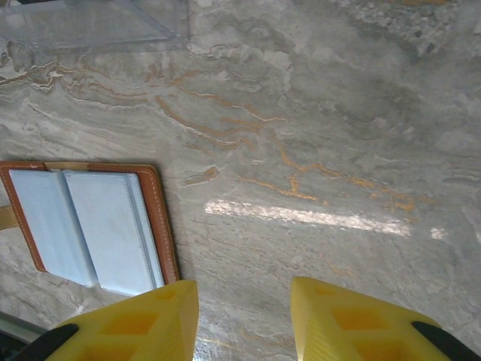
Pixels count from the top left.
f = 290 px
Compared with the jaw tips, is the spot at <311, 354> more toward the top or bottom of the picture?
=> The spot at <311, 354> is nearer the bottom of the picture than the jaw tips.
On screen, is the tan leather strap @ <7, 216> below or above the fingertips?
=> The tan leather strap @ <7, 216> appears above the fingertips in the picture.
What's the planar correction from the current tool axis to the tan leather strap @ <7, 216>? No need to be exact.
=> Go 202 millimetres to the left and 63 millimetres down.
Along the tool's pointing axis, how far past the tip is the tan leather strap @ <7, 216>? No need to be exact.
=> Roughly 145 millimetres.
